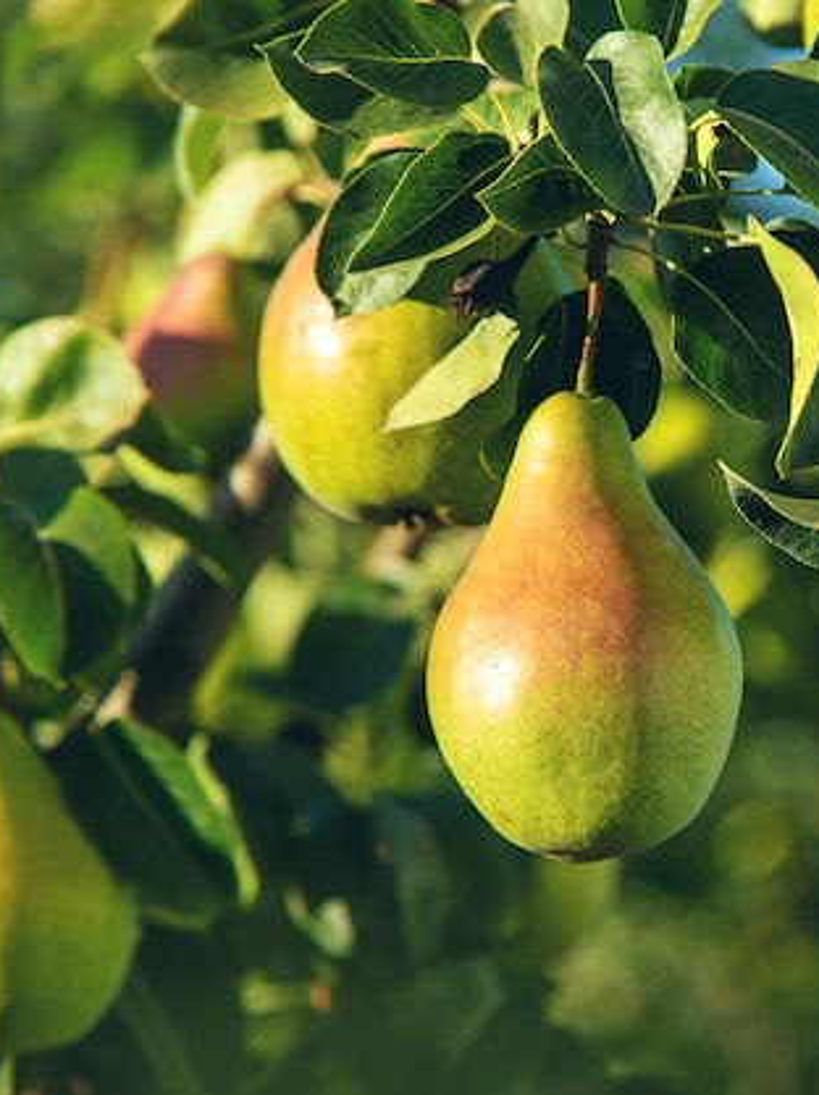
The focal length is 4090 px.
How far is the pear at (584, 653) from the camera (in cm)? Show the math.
Edge pixels: (584, 393), (584, 860)
True span ≈ 9.1 cm
Span in the image = 860 − 393 = 467 px
Distance from the camera = focal length × true span ÷ span in the image = 4090 × 9.1 ÷ 467 = 79.7 cm
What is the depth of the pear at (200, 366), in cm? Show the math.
Edge pixels: (212, 253), (212, 454)
True span ≈ 5.3 cm
Span in the image = 454 − 253 = 201 px
Distance from the camera = focal length × true span ÷ span in the image = 4090 × 5.3 ÷ 201 = 107.8 cm
